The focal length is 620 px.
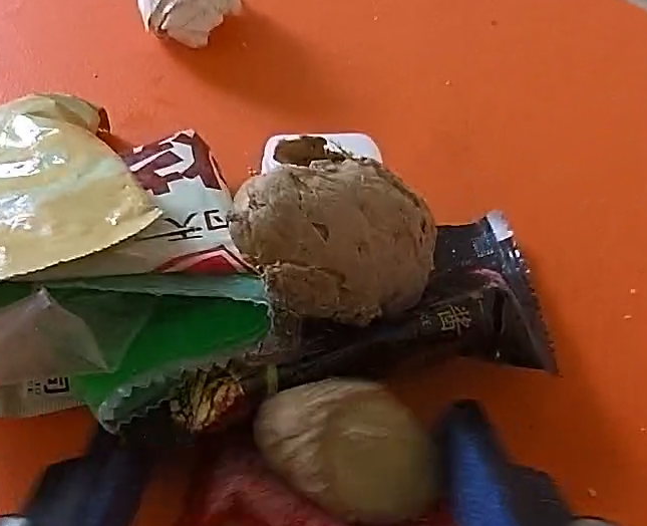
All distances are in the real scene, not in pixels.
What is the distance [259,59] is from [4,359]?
12.9cm

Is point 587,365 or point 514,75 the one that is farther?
point 514,75

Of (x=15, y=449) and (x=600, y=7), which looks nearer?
(x=15, y=449)

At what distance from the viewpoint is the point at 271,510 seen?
108mm

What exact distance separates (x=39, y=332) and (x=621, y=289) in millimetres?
141

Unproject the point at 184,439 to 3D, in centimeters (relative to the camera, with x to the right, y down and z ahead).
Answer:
(-2.6, 3.4, 11.4)

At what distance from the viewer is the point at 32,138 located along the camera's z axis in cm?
11.3

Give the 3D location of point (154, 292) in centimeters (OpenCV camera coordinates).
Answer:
(-2.8, 0.5, 10.1)

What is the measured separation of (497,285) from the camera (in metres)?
0.14

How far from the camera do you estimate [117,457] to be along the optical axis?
0.10 metres

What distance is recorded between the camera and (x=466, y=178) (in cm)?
17.2

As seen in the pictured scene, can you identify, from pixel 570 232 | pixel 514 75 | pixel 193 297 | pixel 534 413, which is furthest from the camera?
pixel 514 75

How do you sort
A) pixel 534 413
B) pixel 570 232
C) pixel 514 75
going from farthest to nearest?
1. pixel 514 75
2. pixel 570 232
3. pixel 534 413

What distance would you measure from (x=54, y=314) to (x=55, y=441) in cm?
4.4

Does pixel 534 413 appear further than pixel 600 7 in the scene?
No

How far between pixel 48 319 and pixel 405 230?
65mm

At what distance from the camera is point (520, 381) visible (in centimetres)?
14.0

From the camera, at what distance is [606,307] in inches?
6.02

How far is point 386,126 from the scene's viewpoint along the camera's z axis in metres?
0.18

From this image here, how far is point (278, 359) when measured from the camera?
11.4 centimetres

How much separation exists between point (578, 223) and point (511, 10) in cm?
10.3

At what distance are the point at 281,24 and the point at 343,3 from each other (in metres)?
0.03

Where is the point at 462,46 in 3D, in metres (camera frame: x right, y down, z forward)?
(0.049, -0.075, 0.206)
